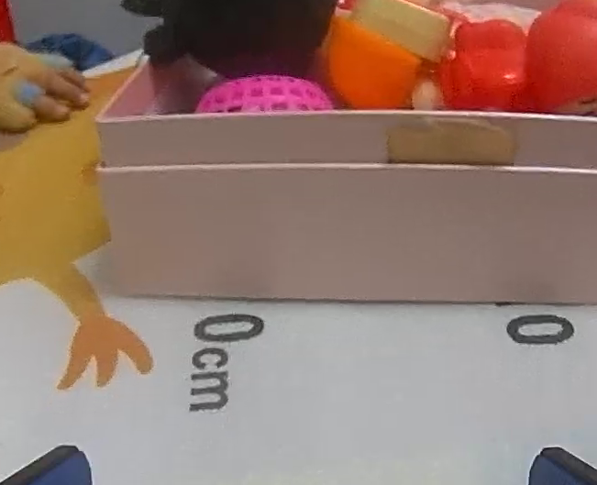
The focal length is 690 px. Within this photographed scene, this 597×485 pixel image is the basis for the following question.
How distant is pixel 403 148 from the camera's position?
19.6 centimetres

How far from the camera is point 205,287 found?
23.1 cm

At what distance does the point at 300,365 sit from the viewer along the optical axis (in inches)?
8.05

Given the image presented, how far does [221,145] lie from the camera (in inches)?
8.17

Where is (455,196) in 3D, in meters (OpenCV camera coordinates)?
(0.046, -0.014, 0.200)

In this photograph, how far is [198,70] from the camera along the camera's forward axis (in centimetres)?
28.2

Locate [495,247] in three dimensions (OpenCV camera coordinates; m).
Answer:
(0.061, 0.001, 0.208)

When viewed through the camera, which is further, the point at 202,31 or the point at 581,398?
the point at 202,31

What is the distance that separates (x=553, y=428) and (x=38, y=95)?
0.321 m

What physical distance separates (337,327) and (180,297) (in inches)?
2.23

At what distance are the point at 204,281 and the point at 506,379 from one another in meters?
0.104

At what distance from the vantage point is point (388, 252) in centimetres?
21.4

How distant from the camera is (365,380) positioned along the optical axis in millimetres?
198

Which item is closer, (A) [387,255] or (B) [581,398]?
(B) [581,398]

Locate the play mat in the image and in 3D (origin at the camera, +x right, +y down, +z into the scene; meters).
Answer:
(397, 397), at (0.028, 0.044, 0.192)

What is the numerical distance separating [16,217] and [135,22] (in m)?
0.980

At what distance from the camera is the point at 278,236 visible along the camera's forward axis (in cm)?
21.8

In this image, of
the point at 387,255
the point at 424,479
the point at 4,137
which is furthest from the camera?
the point at 4,137
